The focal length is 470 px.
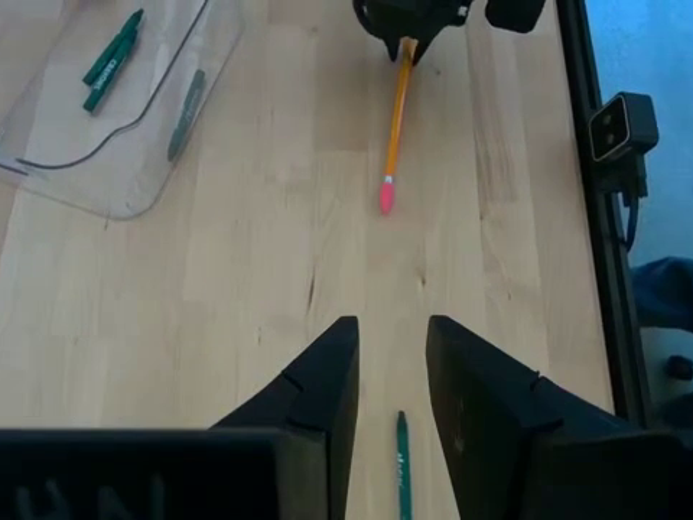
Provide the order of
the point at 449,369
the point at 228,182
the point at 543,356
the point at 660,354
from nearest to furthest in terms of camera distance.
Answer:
the point at 449,369 → the point at 543,356 → the point at 228,182 → the point at 660,354

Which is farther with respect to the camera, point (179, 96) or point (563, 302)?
point (179, 96)

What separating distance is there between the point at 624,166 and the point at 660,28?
1.420 m

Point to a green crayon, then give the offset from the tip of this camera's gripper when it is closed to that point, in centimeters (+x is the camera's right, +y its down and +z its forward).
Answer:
(402, 461), offset (2.9, 12.2, 21.9)

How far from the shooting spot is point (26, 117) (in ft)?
1.299

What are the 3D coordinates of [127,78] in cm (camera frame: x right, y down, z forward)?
(-19.3, -16.0, 41.2)

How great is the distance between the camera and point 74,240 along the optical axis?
366mm

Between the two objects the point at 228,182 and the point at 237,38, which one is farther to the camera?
the point at 237,38

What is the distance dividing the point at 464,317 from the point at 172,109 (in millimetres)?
302

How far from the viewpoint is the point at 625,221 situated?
410 millimetres

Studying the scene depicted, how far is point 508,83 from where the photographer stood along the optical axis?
17.18 inches

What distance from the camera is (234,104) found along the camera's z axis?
16.16 inches

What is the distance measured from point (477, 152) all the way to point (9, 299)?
393 mm

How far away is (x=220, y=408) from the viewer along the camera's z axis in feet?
1.096

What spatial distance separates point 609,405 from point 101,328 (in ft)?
1.275

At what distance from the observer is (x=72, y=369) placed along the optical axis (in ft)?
1.102

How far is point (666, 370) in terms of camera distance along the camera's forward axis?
1.096 metres

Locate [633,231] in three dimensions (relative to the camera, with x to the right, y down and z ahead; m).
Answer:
(0.236, -0.023, 0.381)
